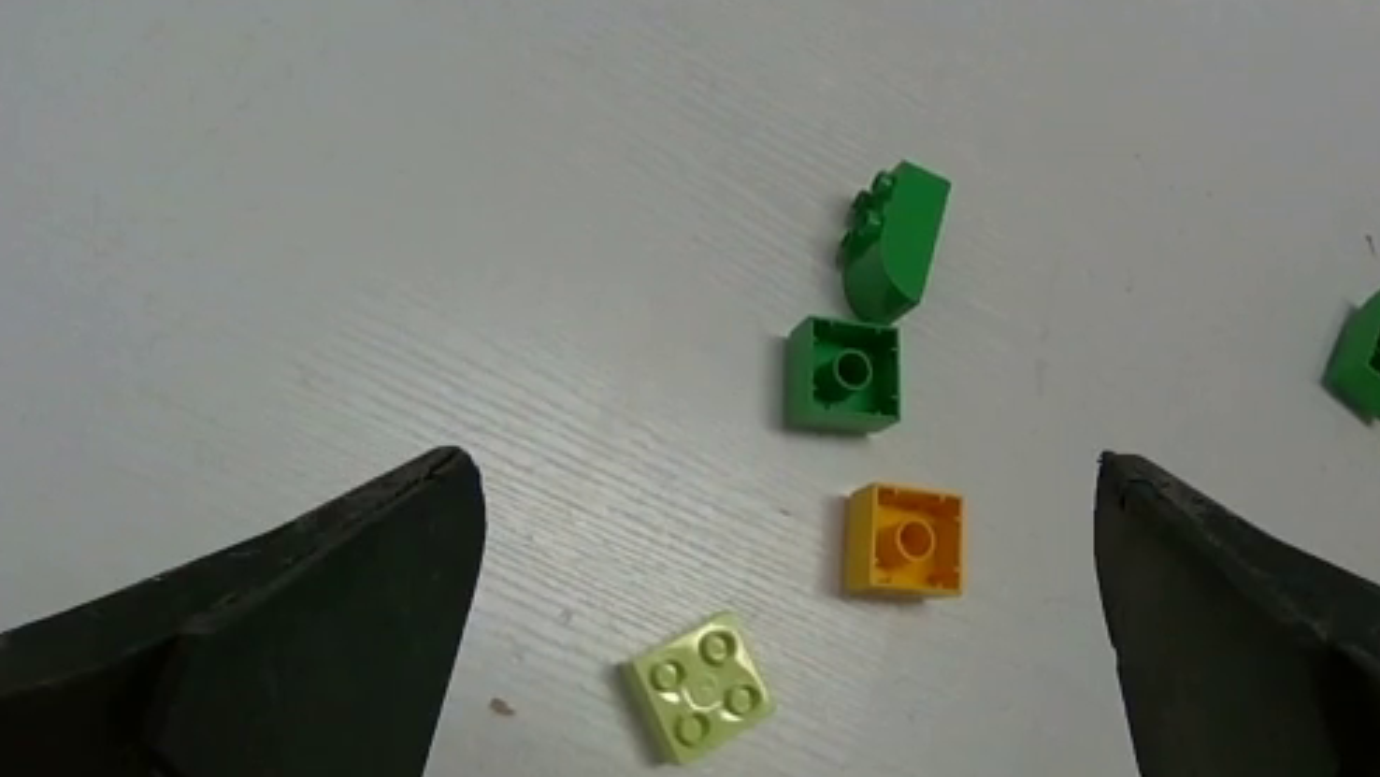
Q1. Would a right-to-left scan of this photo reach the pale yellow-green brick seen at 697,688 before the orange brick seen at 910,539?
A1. No

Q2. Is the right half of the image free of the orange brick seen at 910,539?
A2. No

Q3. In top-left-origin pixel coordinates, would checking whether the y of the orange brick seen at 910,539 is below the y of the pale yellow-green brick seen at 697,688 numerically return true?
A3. Yes

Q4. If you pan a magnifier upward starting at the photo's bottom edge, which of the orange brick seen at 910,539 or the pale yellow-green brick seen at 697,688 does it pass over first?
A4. The pale yellow-green brick

